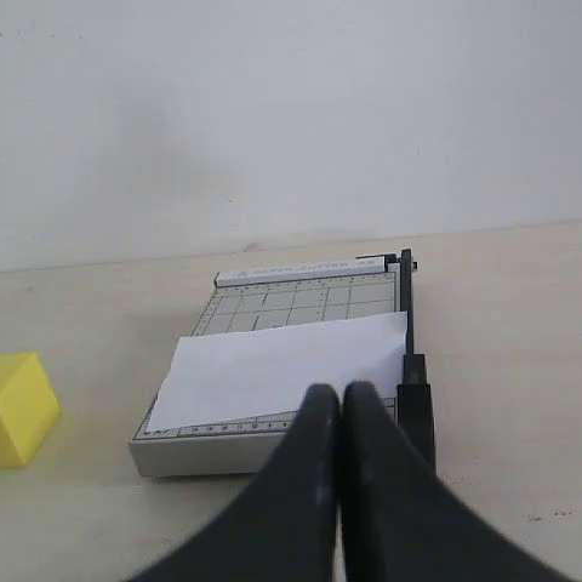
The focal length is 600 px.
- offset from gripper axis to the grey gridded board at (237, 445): Left: 6.5 centimetres / down: 17.0 centimetres.
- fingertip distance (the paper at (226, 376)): 33.4 centimetres.
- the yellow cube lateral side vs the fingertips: Left.
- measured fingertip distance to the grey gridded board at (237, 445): 28.4 centimetres.
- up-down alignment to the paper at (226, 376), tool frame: Down: 15.8 centimetres.
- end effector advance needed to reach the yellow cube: 27.3 centimetres.
